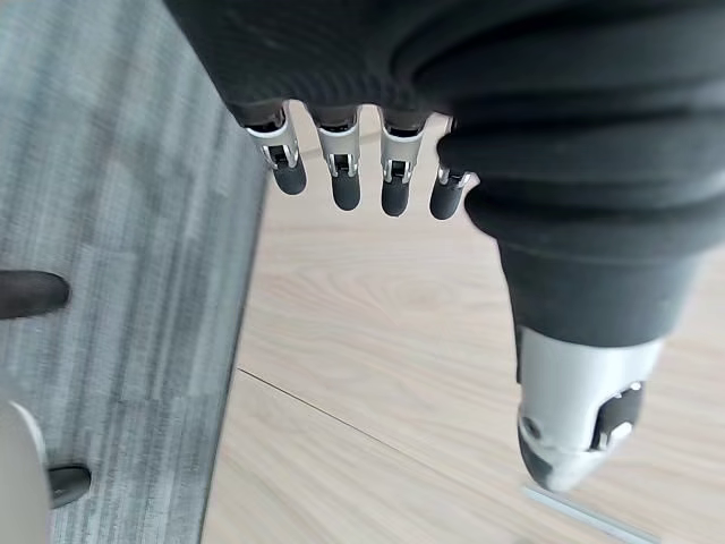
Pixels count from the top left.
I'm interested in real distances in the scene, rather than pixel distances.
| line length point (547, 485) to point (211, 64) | 5.2 inches |
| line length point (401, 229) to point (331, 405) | 10.6 inches |
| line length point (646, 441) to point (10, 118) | 31.9 inches |
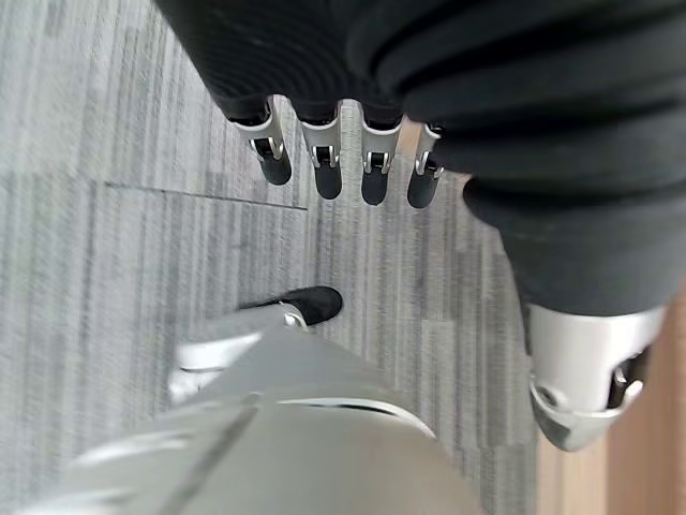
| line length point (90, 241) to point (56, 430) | 10.9 inches |
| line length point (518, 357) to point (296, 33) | 30.5 inches |
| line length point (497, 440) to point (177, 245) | 27.9 inches |
